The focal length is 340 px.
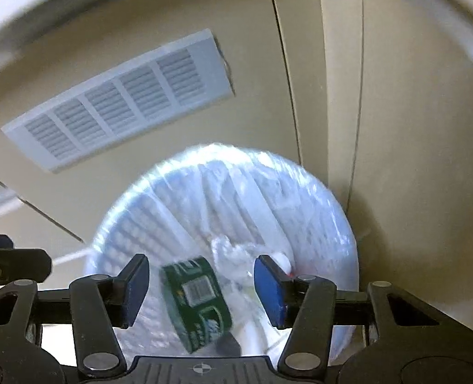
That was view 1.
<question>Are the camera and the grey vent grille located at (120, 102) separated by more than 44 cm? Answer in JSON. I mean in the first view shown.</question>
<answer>{"value": false}</answer>
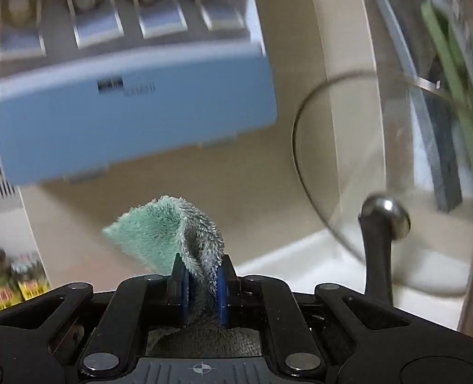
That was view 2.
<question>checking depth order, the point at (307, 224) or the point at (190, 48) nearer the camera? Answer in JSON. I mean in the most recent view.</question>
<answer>{"value": "point at (190, 48)"}</answer>
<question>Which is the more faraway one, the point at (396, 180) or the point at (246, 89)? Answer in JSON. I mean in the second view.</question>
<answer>{"value": "point at (396, 180)"}</answer>
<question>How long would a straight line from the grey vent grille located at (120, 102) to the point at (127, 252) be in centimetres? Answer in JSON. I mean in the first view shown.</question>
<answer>{"value_cm": 15.5}</answer>
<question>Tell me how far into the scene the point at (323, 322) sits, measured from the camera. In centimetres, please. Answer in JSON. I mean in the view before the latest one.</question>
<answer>{"value_cm": 7.4}</answer>
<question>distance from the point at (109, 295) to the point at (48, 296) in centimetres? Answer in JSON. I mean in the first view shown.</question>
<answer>{"value_cm": 1.8}</answer>
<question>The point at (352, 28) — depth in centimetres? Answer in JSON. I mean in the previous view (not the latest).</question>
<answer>{"value_cm": 23.7}</answer>
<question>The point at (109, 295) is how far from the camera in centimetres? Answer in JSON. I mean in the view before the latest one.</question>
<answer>{"value_cm": 9.3}</answer>
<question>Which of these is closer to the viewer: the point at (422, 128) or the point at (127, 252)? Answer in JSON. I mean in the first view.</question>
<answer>{"value": "point at (422, 128)"}</answer>
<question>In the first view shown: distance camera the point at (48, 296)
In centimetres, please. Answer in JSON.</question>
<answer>{"value_cm": 8.0}</answer>
